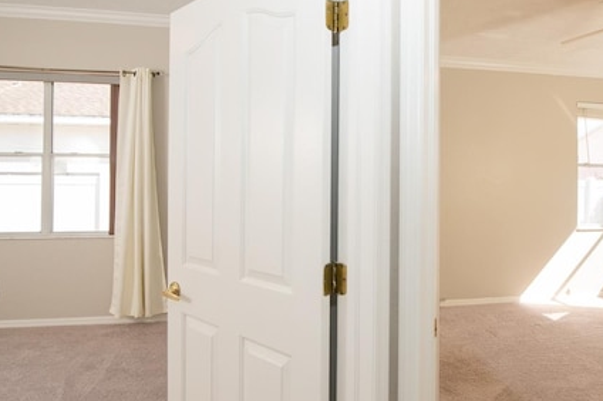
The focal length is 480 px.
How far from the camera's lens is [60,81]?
4.34 metres

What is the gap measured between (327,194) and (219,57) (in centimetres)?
67

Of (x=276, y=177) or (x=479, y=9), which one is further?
(x=479, y=9)

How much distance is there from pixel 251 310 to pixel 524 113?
4586mm

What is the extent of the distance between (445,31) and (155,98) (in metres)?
2.66

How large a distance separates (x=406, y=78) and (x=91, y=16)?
3.82 meters

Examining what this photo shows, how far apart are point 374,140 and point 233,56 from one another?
61 centimetres

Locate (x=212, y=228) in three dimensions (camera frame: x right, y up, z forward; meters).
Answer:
(-0.30, -0.09, 1.69)

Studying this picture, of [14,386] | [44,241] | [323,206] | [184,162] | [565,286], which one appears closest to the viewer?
[323,206]

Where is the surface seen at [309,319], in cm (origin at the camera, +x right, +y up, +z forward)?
(3, -34, 136)

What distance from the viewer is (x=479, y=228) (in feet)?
16.5

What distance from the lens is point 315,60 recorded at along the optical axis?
1336 mm

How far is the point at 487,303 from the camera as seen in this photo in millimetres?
5023

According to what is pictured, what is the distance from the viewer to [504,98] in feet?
16.5

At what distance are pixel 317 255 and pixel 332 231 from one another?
84 millimetres

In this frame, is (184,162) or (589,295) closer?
(184,162)

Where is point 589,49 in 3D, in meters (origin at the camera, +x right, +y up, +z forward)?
(2.87, 1.51, 4.43)

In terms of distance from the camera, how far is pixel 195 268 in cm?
179

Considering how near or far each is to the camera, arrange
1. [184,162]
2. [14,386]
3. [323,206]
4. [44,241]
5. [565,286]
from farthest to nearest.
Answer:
[565,286]
[44,241]
[14,386]
[184,162]
[323,206]

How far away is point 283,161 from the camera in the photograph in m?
1.43

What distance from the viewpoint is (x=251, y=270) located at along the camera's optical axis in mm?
1555

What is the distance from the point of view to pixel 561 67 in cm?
505

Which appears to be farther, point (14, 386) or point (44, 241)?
point (44, 241)
